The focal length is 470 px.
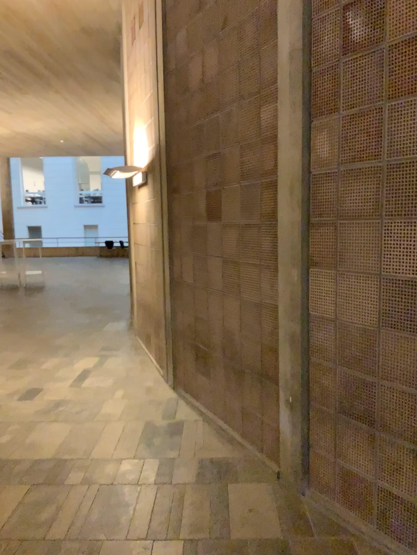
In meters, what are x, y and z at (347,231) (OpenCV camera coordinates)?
(0.67, -0.21, 2.26)

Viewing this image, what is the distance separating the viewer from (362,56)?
2109 mm

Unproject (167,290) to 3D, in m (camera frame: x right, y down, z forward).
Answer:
(-0.39, 0.14, 4.36)

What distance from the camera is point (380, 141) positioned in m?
2.07

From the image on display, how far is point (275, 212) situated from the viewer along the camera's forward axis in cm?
265

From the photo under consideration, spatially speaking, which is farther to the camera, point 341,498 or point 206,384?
point 206,384

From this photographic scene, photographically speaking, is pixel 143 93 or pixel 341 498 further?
pixel 143 93

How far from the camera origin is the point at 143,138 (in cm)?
467

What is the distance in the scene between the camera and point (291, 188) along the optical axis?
8.27 ft

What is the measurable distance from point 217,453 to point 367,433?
1.23 meters

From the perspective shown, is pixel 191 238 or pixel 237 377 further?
pixel 191 238

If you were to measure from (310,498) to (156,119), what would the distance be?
338 cm

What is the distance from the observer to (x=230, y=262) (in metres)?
3.22

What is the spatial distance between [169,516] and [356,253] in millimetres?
1697

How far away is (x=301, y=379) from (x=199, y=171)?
1784 millimetres

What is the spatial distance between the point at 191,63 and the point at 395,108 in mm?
2039

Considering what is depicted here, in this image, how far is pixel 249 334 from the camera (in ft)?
10.1

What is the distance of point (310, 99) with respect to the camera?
2.38 m

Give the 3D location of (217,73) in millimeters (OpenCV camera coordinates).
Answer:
(54, -1392, 3199)

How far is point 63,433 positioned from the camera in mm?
3463

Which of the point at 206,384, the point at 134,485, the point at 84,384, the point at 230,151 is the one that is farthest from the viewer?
the point at 84,384

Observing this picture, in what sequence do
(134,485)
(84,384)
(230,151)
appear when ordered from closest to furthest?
(134,485), (230,151), (84,384)

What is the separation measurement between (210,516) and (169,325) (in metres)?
2.07
